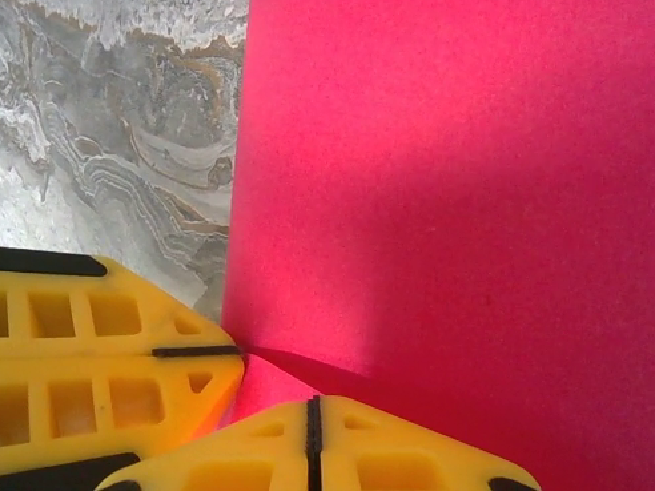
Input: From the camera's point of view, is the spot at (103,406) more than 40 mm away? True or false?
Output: true
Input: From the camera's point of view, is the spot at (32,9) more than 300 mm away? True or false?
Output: false
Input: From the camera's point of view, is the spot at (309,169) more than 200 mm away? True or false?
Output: false
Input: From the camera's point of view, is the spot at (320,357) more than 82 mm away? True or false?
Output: true
